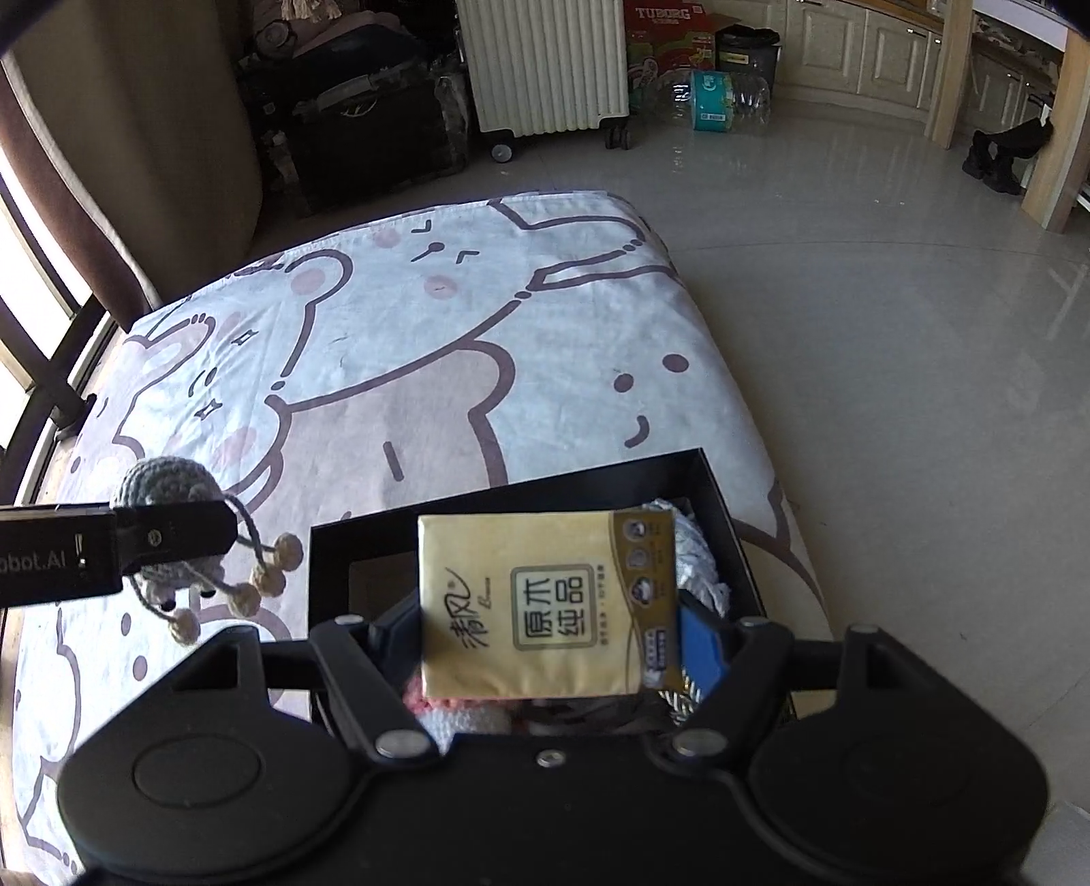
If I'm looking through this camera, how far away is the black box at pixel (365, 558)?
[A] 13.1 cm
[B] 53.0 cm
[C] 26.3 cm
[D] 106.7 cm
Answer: C
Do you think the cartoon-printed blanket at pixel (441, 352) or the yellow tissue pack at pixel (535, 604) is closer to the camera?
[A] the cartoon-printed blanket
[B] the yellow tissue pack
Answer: B
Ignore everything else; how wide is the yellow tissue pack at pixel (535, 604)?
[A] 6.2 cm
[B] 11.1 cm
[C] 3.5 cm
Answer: A
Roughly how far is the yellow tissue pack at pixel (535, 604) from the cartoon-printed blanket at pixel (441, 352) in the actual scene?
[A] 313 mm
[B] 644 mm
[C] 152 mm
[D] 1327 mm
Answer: A
